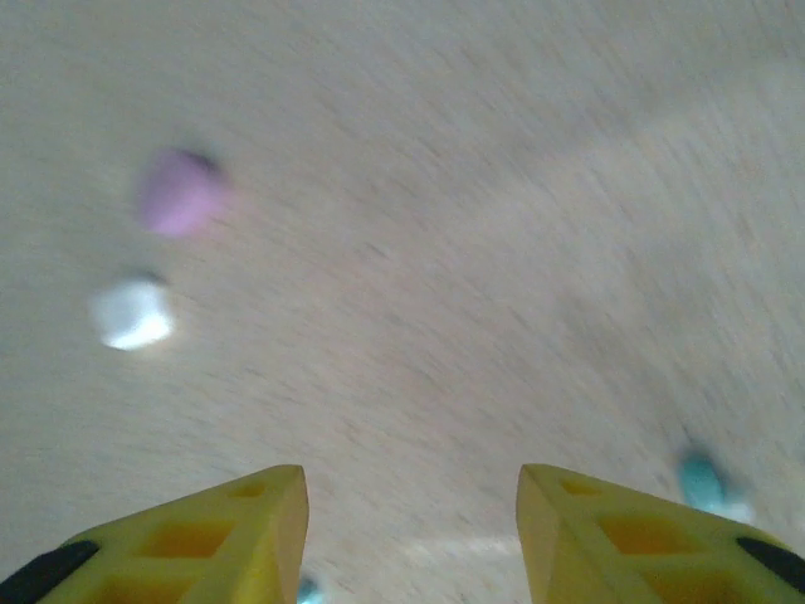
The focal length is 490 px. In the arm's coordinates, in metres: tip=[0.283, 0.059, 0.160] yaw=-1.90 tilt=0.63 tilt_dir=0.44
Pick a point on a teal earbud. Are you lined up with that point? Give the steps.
Teal earbud: pixel (703, 478)
Spot straight below the gripper: (557, 376)
Error right in the picture ≈ 0.057 m
Error up in the picture ≈ -0.037 m
Picture right, in the arm's axes = (cos(yaw), sin(yaw)) = (cos(-1.90), sin(-1.90)) = (-0.323, -0.946)
Picture up, in the arm's axes = (-sin(yaw), cos(yaw)) = (0.946, -0.323)
Move = error right * picture right + error up * picture up = 0.057 * (-0.323, -0.946) + (-0.037) * (0.946, -0.323) = (-0.053, -0.042) m
Target = tip + move = (0.283, 0.059) + (-0.053, -0.042) = (0.230, 0.017) m
Distance to move = sqrt((-0.053)^2 + (-0.042)^2) = 0.068 m
Lined up (within 0.02 m)? 0.068 >= 0.02, so no
